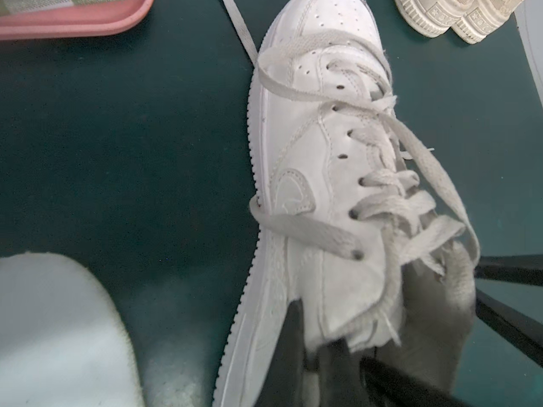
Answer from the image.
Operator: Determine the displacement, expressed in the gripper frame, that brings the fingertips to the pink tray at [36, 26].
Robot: Left: 12.1 cm, then up: 8.1 cm, then forward: 7.5 cm.
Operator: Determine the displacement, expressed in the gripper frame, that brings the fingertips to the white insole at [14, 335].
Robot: Left: 11.6 cm, then down: 1.9 cm, then forward: 0.8 cm.
